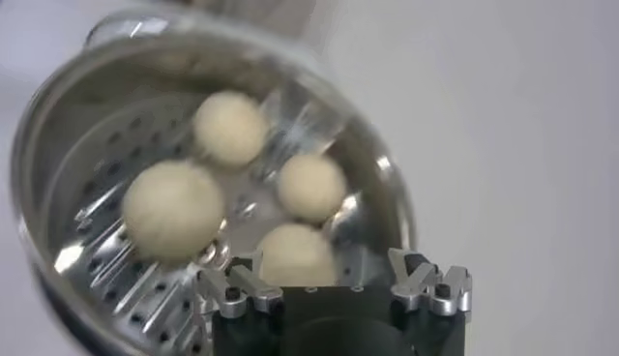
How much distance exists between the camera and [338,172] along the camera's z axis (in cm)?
31.0

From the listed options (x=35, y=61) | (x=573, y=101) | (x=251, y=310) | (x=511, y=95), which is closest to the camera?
(x=251, y=310)

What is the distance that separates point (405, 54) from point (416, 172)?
217 millimetres

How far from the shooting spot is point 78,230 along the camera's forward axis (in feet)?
0.744

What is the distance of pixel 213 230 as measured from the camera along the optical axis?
0.248m

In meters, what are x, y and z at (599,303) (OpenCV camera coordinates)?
(0.307, 0.130, 0.342)

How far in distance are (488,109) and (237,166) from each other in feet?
1.178

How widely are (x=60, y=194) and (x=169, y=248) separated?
0.089m

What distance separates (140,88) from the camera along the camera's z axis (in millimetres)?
292

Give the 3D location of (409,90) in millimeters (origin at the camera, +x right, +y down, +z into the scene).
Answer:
(171, -162, 568)

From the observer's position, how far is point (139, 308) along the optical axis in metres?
0.217

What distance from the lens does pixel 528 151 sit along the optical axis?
403 mm

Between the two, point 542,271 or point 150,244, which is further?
point 542,271

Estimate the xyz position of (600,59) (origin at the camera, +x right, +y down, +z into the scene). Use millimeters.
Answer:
(312, -133, 347)

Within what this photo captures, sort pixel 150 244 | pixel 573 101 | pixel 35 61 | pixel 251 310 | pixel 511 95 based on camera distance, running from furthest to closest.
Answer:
1. pixel 35 61
2. pixel 511 95
3. pixel 573 101
4. pixel 150 244
5. pixel 251 310

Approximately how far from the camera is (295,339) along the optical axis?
130mm

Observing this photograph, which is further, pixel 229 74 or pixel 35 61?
pixel 35 61

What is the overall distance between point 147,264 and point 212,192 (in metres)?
0.069

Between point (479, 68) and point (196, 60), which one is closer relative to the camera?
point (196, 60)

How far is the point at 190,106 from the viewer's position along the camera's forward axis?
0.326 m

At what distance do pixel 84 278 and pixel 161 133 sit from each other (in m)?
0.141

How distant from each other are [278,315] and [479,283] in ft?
1.324

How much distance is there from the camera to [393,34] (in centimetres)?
59.8
